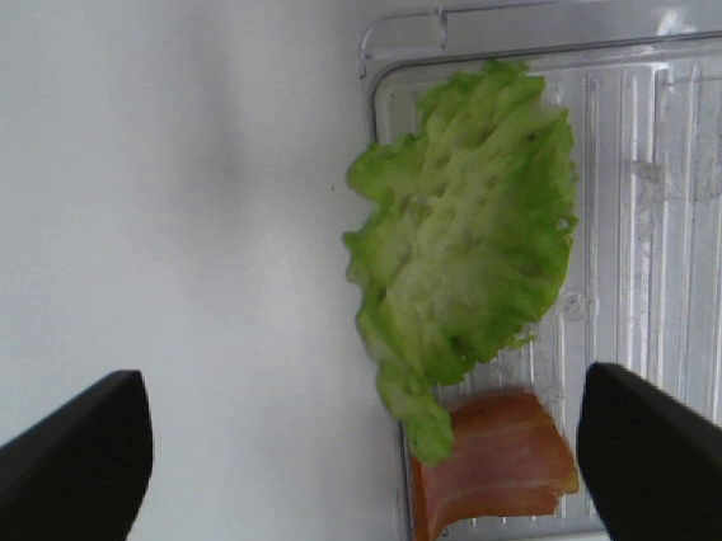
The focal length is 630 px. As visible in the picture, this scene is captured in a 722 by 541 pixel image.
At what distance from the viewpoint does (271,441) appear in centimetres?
22.6

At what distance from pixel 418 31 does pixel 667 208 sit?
0.327 ft

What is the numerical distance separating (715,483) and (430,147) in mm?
90

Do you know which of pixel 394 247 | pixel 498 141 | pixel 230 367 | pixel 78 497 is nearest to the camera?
pixel 78 497

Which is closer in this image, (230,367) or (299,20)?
(299,20)

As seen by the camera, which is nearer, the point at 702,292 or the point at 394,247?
the point at 394,247

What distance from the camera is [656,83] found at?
19.3 cm

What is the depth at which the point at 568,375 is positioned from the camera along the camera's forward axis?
223 mm

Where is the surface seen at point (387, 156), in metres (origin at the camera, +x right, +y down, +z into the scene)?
(0.005, -0.024, 0.130)

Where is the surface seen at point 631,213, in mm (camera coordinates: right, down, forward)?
(89, -19, 206)

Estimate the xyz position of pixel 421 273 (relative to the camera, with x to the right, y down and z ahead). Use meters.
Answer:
(0.017, 0.001, 0.174)

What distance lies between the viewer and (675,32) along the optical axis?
0.620 ft

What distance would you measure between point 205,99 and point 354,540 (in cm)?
16.7

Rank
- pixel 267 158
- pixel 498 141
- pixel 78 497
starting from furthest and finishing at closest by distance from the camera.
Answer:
1. pixel 267 158
2. pixel 498 141
3. pixel 78 497

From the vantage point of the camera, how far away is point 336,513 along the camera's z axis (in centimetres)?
23.7

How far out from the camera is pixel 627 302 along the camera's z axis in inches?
8.47

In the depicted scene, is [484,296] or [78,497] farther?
[484,296]

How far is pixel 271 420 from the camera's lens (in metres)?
0.224

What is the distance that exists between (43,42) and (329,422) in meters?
0.151

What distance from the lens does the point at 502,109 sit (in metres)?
0.161

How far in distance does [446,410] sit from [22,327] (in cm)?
14.6

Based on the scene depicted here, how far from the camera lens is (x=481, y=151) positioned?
0.169 meters

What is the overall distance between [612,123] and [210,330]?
147mm
